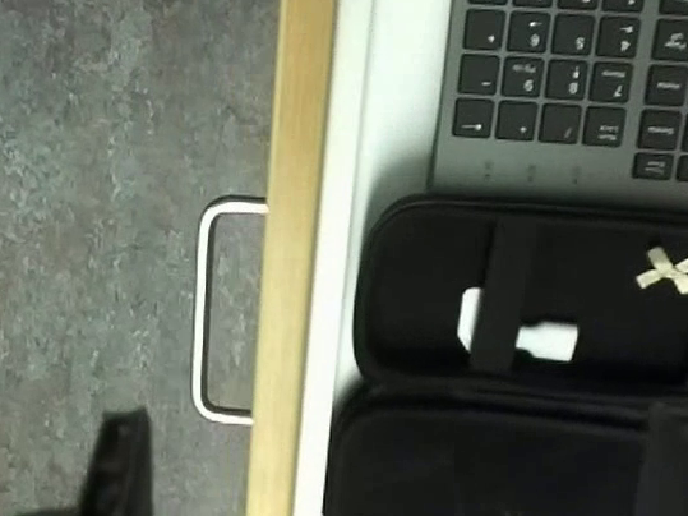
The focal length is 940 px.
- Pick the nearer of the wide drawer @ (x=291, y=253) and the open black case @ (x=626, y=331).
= wide drawer
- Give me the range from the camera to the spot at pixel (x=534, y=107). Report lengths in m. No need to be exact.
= 0.42
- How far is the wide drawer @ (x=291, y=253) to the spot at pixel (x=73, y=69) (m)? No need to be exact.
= 0.87
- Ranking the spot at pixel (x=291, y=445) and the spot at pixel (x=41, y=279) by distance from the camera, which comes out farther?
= spot at pixel (x=41, y=279)
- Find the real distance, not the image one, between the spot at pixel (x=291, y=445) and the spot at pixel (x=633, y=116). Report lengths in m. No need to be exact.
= 0.20
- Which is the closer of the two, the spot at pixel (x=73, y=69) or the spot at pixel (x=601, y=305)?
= spot at pixel (x=601, y=305)
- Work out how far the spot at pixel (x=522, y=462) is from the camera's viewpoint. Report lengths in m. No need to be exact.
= 0.45
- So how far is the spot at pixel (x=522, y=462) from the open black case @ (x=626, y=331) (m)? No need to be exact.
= 0.08
